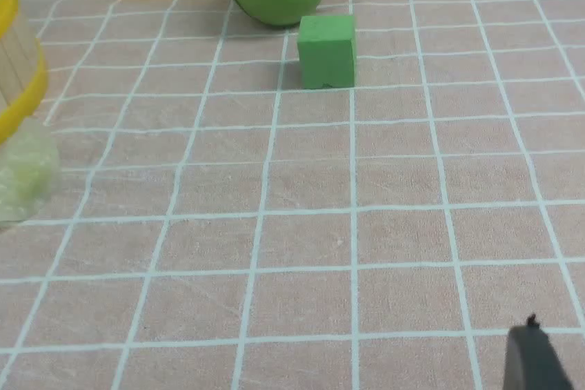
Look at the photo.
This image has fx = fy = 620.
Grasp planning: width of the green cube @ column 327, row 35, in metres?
Best guess: 0.037 m.
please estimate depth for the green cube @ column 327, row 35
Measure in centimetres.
About 40.2 cm.
